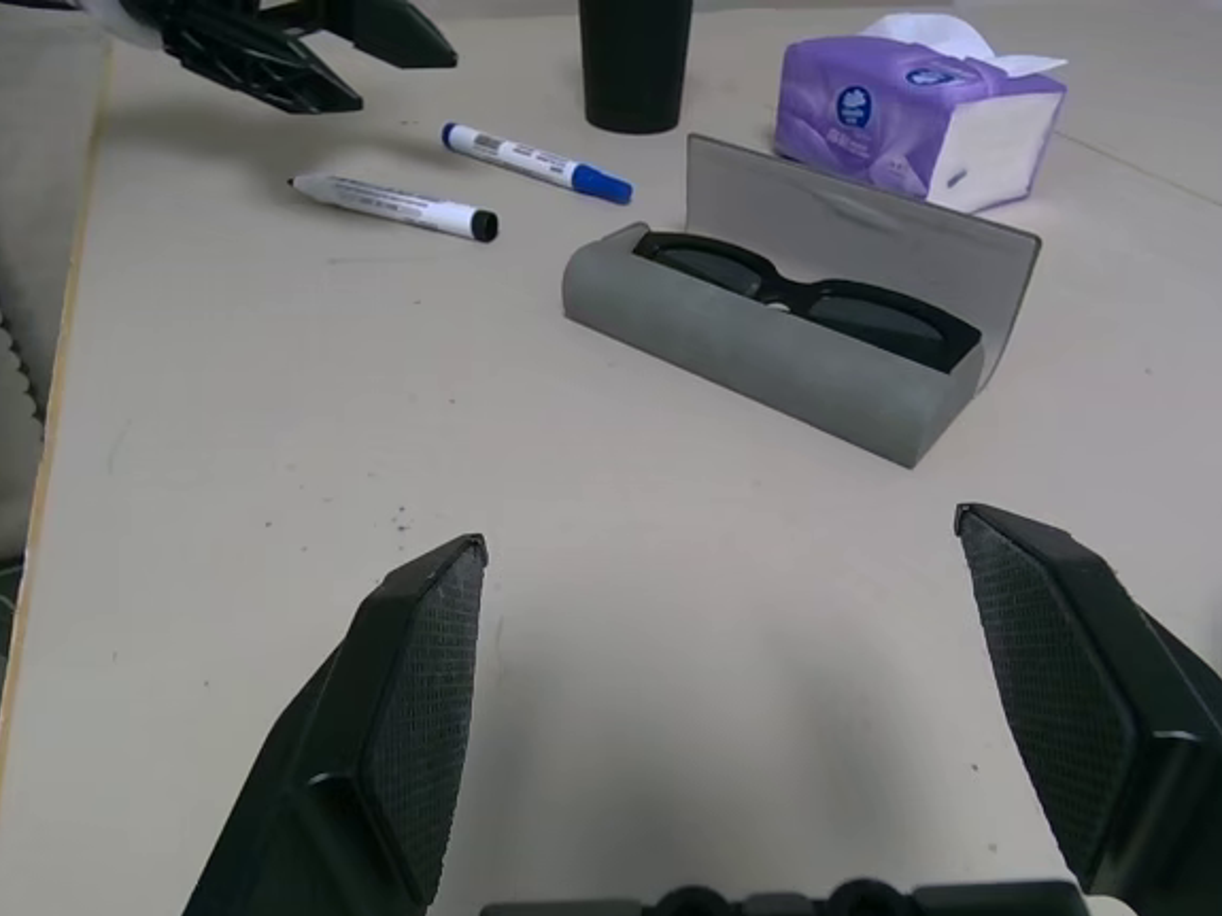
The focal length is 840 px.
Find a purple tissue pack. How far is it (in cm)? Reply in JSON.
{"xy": [889, 115], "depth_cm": 41.7}
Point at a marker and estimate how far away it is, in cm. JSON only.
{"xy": [464, 139], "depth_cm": 46.3}
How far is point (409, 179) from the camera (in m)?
0.44
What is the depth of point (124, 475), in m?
0.25
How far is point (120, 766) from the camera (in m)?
0.17
